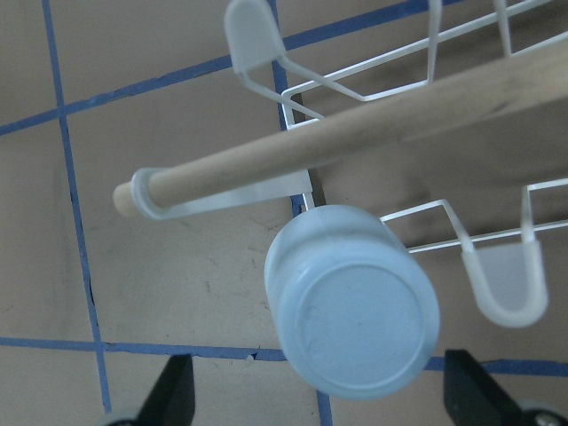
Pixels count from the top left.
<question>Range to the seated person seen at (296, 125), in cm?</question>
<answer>I can't tell, because I don't see any seated person.</answer>
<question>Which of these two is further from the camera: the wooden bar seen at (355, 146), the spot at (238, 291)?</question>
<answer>the spot at (238, 291)</answer>
